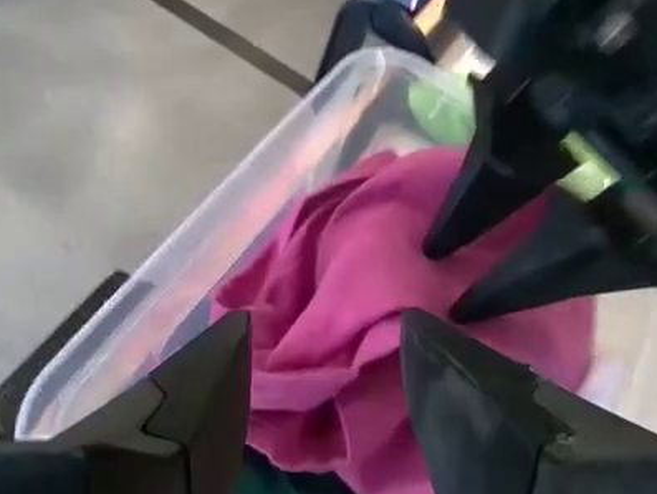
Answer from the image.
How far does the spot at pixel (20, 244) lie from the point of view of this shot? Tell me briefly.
About 124.4 cm from the camera.
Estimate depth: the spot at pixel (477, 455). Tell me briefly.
The camera is 7.5 cm from the spot at pixel (477, 455).
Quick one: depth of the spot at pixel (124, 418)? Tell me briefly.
Estimated at 6.0 cm.
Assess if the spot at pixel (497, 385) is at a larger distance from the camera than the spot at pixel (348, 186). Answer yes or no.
no
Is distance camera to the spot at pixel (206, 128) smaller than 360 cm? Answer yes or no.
yes
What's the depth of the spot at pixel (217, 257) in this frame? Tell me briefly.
That's 23.1 cm.
